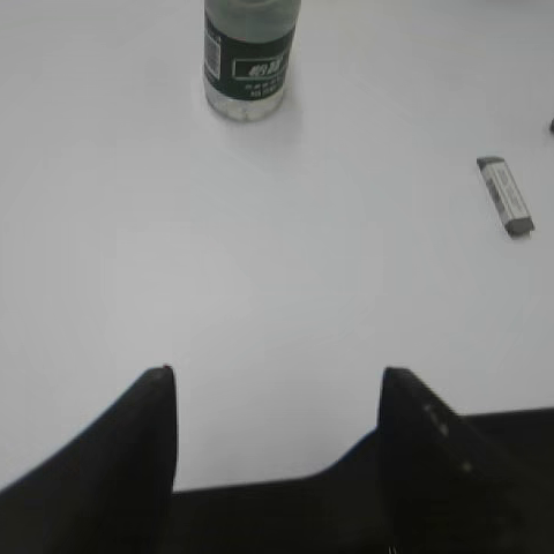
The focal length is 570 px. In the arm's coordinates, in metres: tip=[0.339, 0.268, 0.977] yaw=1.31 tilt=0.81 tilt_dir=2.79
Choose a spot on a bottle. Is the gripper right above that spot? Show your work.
Bottle: pixel (249, 34)
Going straight down, the gripper lands at: (229, 485)
Gap right in the image ≈ -0.001 m
Gap up in the image ≈ 0.244 m
Image right, in the arm's axes = (cos(yaw), sin(yaw)) = (cos(1.31), sin(1.31)) = (0.258, 0.966)
Image up, in the arm's axes = (-sin(yaw), cos(yaw)) = (-0.966, 0.258)
Move = gap right * image right + gap up * image up = -0.001 * (0.258, 0.966) + 0.244 * (-0.966, 0.258) = (-0.236, 0.062) m
Goal = tip + move = (0.339, 0.268) + (-0.236, 0.062) = (0.103, 0.330) m
Length of the move = sqrt((-0.236)^2 + 0.062^2) = 0.244 m
Lined up (within 0.02 m)? 0.244 >= 0.02, so no
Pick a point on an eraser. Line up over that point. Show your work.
Eraser: pixel (496, 173)
Going straight down, the gripper lands at: (229, 485)
Gap right in the image ≈ 0.181 m
Gap up in the image ≈ 0.208 m
Image right, in the arm's axes = (cos(yaw), sin(yaw)) = (cos(1.31), sin(1.31)) = (0.258, 0.966)
Image up, in the arm's axes = (-sin(yaw), cos(yaw)) = (-0.966, 0.258)
Move = gap right * image right + gap up * image up = 0.181 * (0.258, 0.966) + 0.208 * (-0.966, 0.258) = (-0.154, 0.229) m
Goal = tip + move = (0.339, 0.268) + (-0.154, 0.229) = (0.185, 0.497) m
Length of the move = sqrt((-0.154)^2 + 0.229^2) = 0.276 m
Lined up before the move (within 0.02 m)? 0.276 >= 0.02, so no
